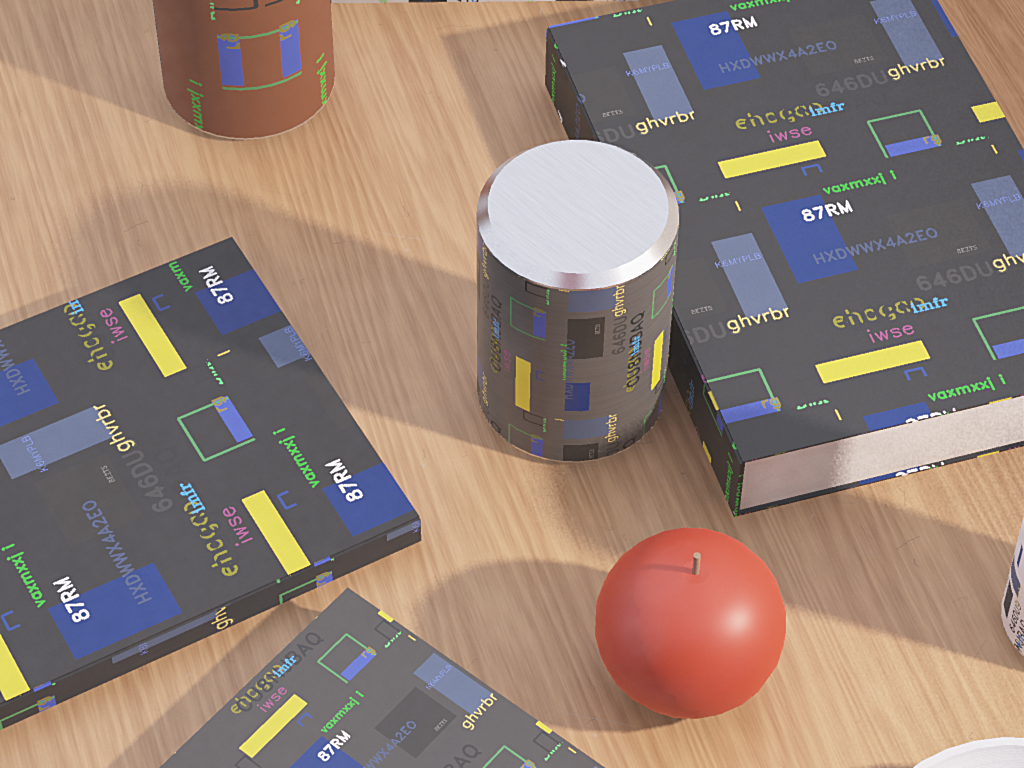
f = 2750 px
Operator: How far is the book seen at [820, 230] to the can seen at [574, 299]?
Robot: 15.3 cm
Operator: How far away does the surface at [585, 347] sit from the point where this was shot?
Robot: 100.8 cm
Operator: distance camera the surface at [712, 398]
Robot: 104.5 cm
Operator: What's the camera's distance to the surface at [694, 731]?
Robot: 99.1 cm
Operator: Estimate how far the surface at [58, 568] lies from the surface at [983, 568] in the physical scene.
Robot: 34.5 cm
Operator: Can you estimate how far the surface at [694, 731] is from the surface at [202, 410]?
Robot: 22.9 cm
